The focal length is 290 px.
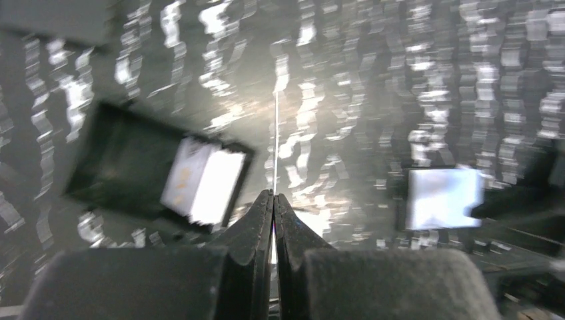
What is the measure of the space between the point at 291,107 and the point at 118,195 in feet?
0.817

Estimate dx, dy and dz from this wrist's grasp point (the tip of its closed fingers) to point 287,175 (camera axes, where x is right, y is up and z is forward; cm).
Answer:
(1.7, 0.0, 25.6)

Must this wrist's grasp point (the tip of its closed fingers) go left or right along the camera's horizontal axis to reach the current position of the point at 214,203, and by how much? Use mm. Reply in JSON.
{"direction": "left", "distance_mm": 68}

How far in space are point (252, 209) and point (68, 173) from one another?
1.041ft

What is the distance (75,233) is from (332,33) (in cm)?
42.6

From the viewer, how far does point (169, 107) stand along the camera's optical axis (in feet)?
1.186

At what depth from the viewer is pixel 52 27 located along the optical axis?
313 millimetres

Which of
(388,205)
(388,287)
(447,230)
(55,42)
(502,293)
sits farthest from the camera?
(502,293)

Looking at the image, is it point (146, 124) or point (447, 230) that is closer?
point (146, 124)

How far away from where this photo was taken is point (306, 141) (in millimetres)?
409

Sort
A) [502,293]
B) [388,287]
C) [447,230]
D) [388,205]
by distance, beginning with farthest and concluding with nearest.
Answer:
1. [502,293]
2. [447,230]
3. [388,205]
4. [388,287]

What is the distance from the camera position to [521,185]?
0.344m

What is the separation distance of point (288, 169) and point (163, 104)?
183 mm

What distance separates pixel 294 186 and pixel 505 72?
0.425 m

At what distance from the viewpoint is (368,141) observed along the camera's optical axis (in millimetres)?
434

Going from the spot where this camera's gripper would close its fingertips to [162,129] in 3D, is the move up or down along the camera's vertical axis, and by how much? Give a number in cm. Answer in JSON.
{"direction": "up", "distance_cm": 5.9}

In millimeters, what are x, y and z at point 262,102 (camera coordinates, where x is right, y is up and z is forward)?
(-19, 82, 391)

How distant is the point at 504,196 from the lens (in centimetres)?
35.3

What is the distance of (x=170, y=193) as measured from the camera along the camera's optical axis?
0.356m

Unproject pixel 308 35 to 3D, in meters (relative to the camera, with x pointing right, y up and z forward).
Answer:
(0.043, 0.177, 0.400)

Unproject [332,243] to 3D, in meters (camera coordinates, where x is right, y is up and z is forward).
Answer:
(0.083, -0.120, 0.430)

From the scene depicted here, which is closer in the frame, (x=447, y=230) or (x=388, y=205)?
(x=388, y=205)

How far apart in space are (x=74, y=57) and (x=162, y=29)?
0.350 feet

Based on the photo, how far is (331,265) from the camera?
3.2 centimetres

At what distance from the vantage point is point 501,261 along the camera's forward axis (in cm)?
51.6

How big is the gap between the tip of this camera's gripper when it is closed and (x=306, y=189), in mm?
269
